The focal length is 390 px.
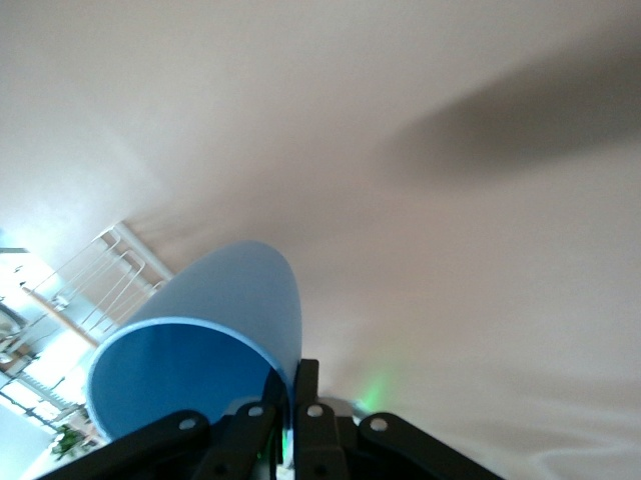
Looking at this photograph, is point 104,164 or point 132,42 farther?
point 104,164

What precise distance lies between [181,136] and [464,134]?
335mm

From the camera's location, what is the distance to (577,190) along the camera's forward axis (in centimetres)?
31.1

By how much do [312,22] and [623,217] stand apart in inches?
11.68

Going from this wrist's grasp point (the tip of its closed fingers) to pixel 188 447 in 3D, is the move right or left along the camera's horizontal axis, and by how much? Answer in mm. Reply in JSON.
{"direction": "left", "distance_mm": 25}

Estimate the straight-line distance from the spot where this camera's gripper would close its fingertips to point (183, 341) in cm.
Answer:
7.0

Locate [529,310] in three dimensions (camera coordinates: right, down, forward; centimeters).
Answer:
(22.4, 7.5, 41.7)

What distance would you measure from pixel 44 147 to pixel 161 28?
414 millimetres

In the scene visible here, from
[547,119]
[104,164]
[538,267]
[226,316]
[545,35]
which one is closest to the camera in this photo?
[226,316]

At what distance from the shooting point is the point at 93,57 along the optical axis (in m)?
0.453

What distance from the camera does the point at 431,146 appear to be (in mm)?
341

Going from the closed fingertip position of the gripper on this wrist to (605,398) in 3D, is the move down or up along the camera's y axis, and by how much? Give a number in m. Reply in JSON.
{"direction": "down", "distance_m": 0.127}

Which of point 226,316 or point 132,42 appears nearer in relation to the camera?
point 226,316

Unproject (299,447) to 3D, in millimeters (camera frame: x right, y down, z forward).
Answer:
(-6, 51, 94)

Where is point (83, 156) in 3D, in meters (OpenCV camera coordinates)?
(-0.383, -0.136, 0.614)

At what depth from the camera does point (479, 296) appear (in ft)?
1.434

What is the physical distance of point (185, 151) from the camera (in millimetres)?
495

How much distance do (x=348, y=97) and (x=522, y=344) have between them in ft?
1.146

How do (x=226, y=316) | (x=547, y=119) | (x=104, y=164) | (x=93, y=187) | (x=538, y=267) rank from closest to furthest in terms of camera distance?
(x=226, y=316) → (x=547, y=119) → (x=538, y=267) → (x=104, y=164) → (x=93, y=187)

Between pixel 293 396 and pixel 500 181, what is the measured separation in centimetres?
28.0

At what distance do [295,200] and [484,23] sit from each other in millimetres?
267

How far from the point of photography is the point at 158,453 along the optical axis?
0.322 feet

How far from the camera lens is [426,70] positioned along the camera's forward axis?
30.0 cm

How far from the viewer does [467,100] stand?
11.89 inches

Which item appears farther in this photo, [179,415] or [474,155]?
[474,155]

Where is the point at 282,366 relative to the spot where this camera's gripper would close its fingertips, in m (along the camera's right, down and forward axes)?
(-0.003, -0.017, -0.032)

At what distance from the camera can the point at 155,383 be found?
0.174 m
